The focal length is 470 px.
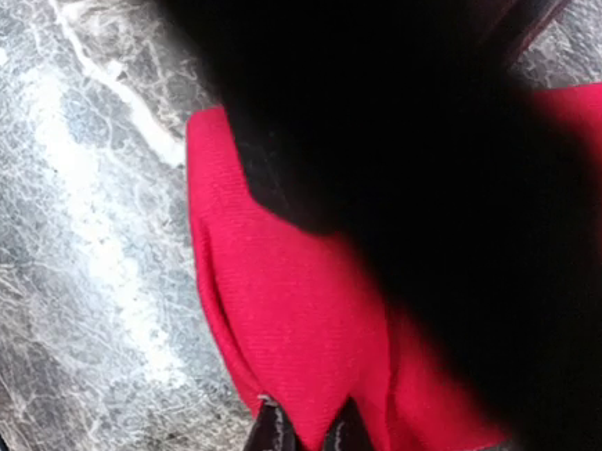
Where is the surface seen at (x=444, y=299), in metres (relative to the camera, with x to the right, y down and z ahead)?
(0.031, 0.016, 0.098)

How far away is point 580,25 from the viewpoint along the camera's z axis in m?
0.11

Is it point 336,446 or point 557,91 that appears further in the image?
point 557,91

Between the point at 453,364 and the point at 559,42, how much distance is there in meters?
0.09

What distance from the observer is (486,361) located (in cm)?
9.8

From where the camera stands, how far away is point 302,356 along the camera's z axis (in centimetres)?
7.7

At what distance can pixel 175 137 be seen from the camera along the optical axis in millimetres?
100

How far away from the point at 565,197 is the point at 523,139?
0.68 inches

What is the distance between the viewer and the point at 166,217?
0.323 ft

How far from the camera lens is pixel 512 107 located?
101 mm

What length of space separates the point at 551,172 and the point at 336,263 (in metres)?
0.06

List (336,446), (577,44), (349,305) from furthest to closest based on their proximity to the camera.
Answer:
(577,44) → (349,305) → (336,446)

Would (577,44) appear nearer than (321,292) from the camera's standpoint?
No

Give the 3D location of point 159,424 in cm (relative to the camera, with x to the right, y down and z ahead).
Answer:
(-3.2, 4.4, 9.6)

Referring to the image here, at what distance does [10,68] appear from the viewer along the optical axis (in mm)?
98

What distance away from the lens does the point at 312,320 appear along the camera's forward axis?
79 millimetres

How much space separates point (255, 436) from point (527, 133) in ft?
0.29

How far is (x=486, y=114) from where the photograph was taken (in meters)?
0.10

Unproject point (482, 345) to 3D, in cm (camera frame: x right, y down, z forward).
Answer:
(4.1, 2.6, 9.8)

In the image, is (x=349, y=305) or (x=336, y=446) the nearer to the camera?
(x=336, y=446)

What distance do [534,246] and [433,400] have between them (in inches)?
1.64

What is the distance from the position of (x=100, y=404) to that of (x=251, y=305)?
1.93 inches

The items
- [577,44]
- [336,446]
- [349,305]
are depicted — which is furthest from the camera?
[577,44]
